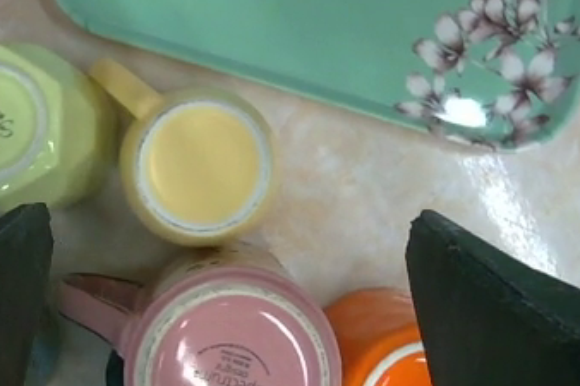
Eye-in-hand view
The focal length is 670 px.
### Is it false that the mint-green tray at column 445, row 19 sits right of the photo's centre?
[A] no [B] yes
A

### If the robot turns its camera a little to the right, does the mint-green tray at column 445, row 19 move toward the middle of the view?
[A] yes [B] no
A

